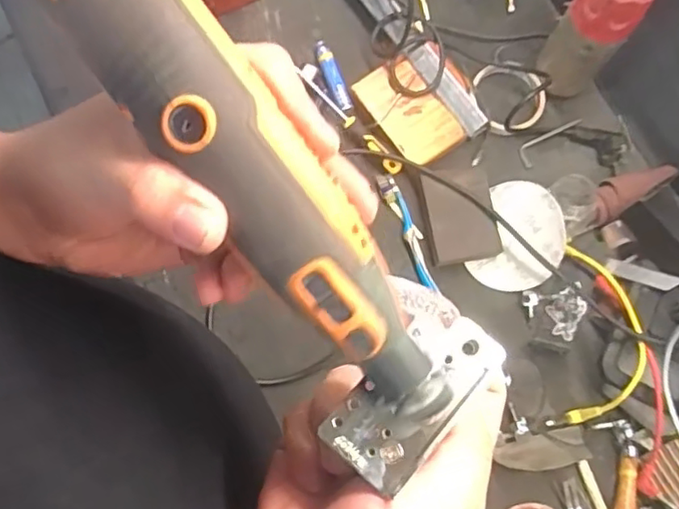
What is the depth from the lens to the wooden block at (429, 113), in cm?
69.8
